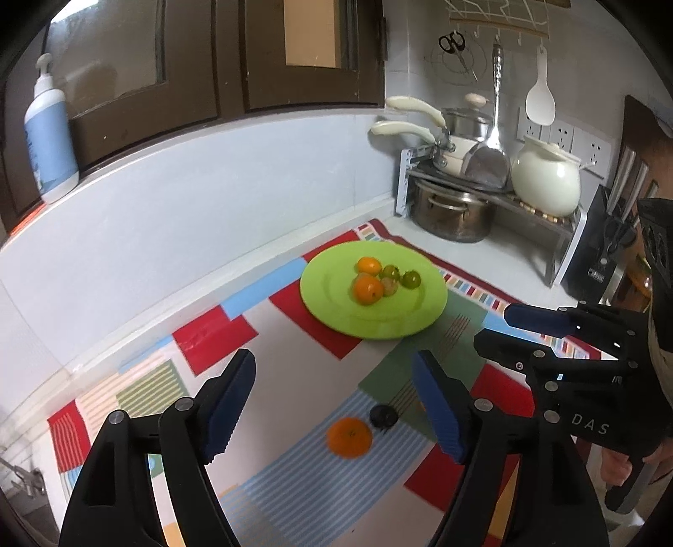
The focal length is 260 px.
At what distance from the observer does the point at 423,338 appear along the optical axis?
32.0 cm

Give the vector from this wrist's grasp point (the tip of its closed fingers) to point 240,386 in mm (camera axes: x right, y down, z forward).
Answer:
(-37, 5, -38)

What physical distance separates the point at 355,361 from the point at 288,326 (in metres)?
0.10

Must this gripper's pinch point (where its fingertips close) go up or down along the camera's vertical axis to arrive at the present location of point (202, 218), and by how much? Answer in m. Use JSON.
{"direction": "up", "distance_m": 0.121}

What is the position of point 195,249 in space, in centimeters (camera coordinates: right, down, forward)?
(-18.3, -4.8, 30.7)

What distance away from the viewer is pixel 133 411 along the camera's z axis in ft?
0.74

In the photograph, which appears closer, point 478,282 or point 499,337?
point 499,337

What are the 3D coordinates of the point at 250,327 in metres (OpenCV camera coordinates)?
(-0.114, 0.057, 0.340)

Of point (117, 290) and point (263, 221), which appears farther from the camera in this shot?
point (263, 221)

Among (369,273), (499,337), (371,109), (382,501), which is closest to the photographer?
(499,337)

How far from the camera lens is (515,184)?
0.37 meters

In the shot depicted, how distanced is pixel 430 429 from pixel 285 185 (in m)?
0.37

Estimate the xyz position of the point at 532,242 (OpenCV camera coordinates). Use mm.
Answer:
(519, -113, 521)

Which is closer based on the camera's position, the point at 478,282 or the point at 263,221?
the point at 263,221

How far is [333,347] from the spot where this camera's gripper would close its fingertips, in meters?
0.19

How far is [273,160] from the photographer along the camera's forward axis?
0.33 meters

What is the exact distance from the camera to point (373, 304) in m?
0.35

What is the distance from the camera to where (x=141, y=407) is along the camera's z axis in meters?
0.23

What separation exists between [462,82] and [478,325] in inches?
20.62

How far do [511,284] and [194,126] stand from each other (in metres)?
0.58

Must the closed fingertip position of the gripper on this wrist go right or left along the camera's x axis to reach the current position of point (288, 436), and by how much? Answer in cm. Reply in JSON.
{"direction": "left", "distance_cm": 4.5}

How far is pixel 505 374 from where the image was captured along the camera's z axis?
26.3cm

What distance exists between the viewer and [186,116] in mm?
255

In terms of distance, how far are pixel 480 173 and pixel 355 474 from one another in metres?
0.51

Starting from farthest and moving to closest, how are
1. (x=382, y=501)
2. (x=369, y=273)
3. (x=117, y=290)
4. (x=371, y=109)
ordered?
(x=371, y=109) → (x=369, y=273) → (x=117, y=290) → (x=382, y=501)

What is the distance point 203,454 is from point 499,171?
0.55 metres

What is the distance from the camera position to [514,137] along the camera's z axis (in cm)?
43.6
